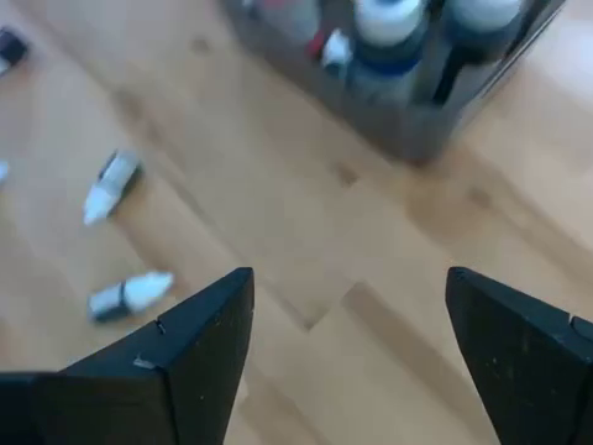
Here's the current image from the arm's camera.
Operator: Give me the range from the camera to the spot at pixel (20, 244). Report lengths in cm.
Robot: About 27.4 centimeters from the camera.
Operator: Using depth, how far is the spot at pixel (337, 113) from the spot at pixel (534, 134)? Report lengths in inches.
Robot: Just about 4.8 inches.
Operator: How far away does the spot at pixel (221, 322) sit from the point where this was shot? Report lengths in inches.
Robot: It's about 3.1 inches away.
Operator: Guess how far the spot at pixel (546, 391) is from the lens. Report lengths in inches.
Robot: It's 2.7 inches away.
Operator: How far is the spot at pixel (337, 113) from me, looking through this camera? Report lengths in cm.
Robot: The depth is 24.6 centimeters.
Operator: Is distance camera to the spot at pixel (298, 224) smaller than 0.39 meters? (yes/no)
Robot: Yes.
